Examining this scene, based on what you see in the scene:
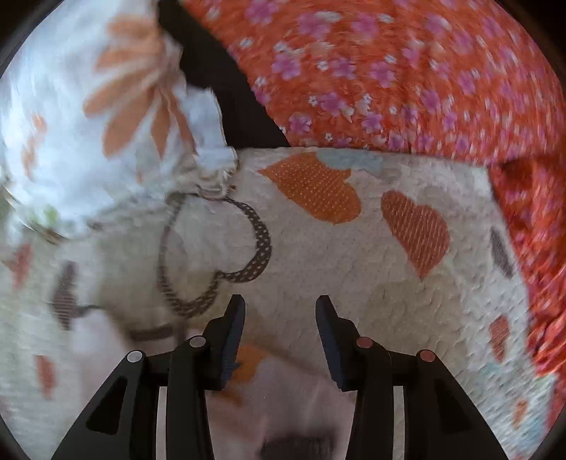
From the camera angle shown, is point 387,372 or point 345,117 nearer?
point 387,372

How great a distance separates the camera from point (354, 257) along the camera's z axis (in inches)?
6.90

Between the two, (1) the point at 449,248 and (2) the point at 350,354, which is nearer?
(2) the point at 350,354

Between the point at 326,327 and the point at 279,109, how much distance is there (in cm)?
24.6

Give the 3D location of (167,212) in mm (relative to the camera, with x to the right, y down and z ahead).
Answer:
(-109, -30, 191)

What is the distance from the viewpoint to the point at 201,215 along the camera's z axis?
19.0 centimetres

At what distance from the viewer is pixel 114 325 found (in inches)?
5.04

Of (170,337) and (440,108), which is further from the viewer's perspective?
(440,108)

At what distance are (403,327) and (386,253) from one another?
0.220ft

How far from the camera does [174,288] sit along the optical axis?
159mm

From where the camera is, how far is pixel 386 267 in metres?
0.171

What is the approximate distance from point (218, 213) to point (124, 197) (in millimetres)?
112

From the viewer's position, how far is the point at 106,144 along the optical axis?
0.137 metres

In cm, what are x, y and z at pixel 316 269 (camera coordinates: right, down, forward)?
(2.9, 2.0, 17.0)

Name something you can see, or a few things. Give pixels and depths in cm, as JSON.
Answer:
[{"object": "pink cloth", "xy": [294, 407], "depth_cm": 11.2}, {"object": "quilt", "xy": [353, 283], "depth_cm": 16.5}]

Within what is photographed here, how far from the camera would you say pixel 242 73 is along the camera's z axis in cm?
18.6

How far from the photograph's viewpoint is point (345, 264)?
172mm
